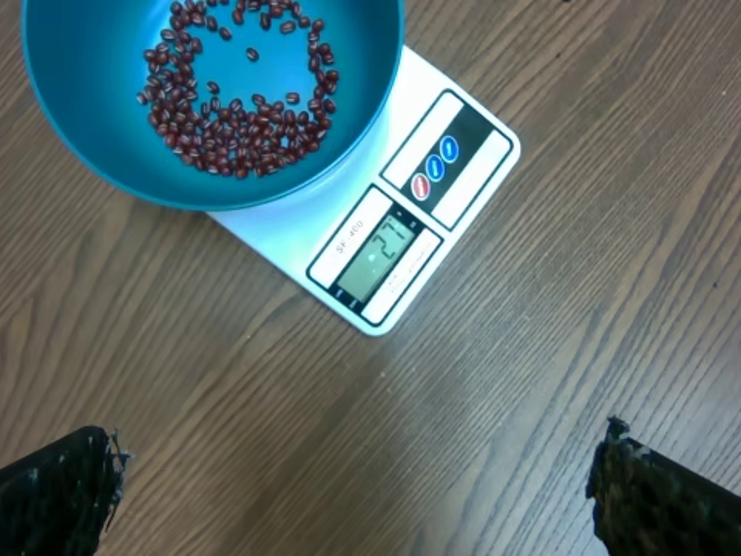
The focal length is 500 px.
required lateral move for the display at (380, 254): right
the display at (380, 254) z-depth (centimetres): 30.0
the blue bowl at (88, 37) horizontal offset from tool tip (centimetres): 13.7 to the left
fingertip advance needed to reach the blue bowl at (88, 37) (centimetres): 20.9
